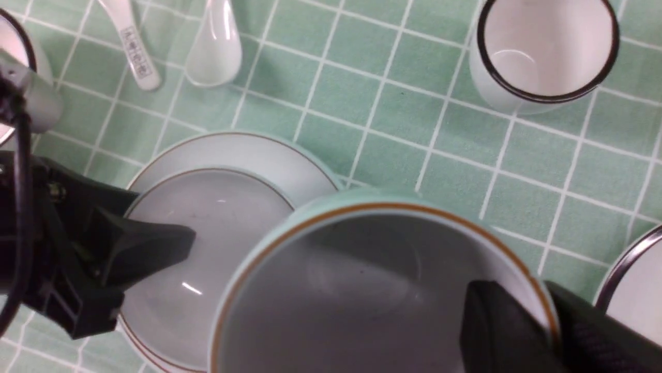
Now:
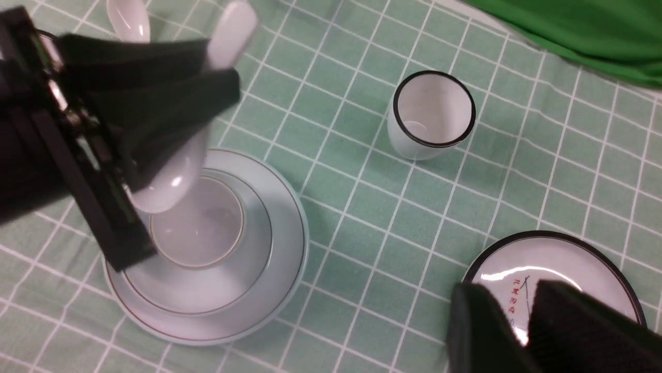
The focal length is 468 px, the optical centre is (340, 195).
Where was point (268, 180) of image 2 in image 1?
[301, 169]
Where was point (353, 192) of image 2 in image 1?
[424, 169]
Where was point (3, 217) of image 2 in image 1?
moved
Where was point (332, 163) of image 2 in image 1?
[391, 130]
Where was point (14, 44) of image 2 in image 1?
moved
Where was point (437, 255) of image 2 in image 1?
[557, 250]
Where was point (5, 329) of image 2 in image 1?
out of view
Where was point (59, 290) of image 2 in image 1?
hidden
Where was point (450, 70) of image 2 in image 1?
out of view
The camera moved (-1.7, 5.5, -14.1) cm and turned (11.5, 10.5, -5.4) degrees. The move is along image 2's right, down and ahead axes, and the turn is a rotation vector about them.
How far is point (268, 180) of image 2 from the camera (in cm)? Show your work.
In image 1: (301, 169)
Lens distortion: small
Without the rotation = (301, 169) rotated by (-11.5, -10.5, 5.4) degrees = (210, 256)
Shift in y = 256 − 180 = 76 px
Pixels from centre = 256 − 195 = 61 px
Depth = (focal length × move down − pixels from centre × move ahead) ÷ shift = (468 × 5.5 − 61 × (-14.1)) ÷ 76 = (2574 − (-860.1)) ÷ 76 = 3434.1 ÷ 76 = 45.2 cm
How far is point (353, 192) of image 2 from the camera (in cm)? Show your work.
In image 1: (424, 169)
Lens distortion: small
Without the rotation = (424, 169) rotated by (-11.5, -10.5, 5.4) degrees = (335, 267)
Shift in y = 267 − 192 = 75 px
Pixels from centre = 267 − 195 = 72 px
Depth = (focal length × move down − pixels from centre × move ahead) ÷ shift = (468 × 5.5 − 72 × (-14.1)) ÷ 75 = (2574 − (-1015.2)) ÷ 75 = 3589.2 ÷ 75 = 47.9 cm
